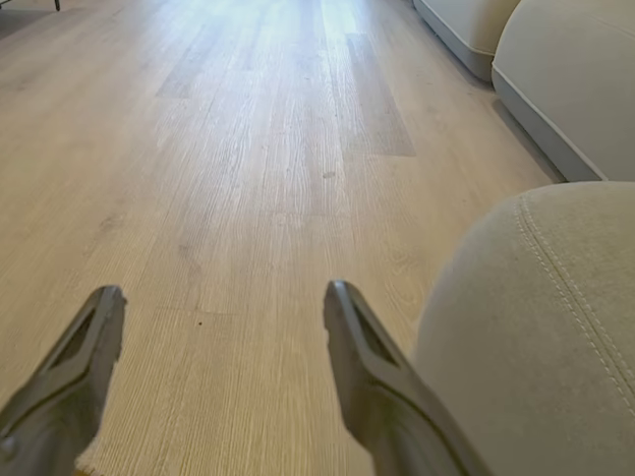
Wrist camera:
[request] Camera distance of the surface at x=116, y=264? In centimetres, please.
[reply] 83.7 centimetres
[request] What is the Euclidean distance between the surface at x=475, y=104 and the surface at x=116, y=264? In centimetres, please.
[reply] 121.8 centimetres
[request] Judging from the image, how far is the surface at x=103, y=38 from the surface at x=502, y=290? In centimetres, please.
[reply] 210.5 centimetres
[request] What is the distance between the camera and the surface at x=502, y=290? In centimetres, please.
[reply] 40.0 centimetres
